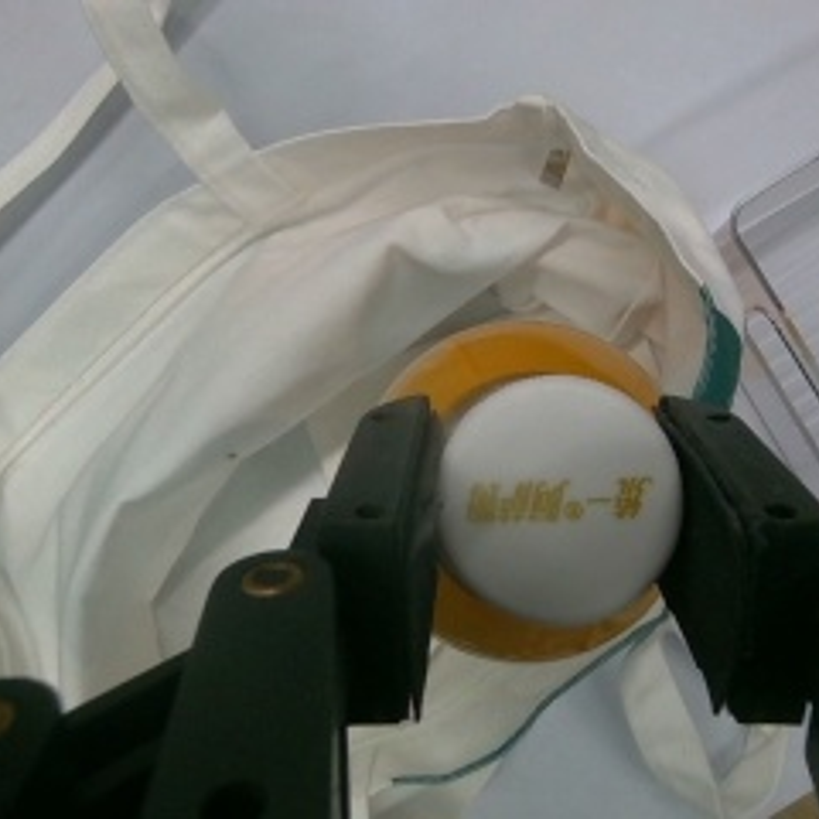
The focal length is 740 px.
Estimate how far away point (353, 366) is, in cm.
26.2
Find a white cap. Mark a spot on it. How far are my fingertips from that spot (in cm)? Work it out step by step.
Where the fingertips would meet: pixel (537, 458), depth ~ 11.4 cm
White cap: pixel (561, 469), depth ~ 9.1 cm
Forward = object depth - fingertip depth = 9.1 - 11.4 = -2.3 cm
Right of the fingertips ~ 0.1 cm
Down from the fingertips ~ 0.0 cm
Straight-line distance = sqrt(forward**2 + right**2 + down**2) = sqrt((-2.3)**2 + 0.1**2 + 0.0**2) = 2.3 cm
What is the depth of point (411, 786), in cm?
24.7
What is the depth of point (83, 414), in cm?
29.9
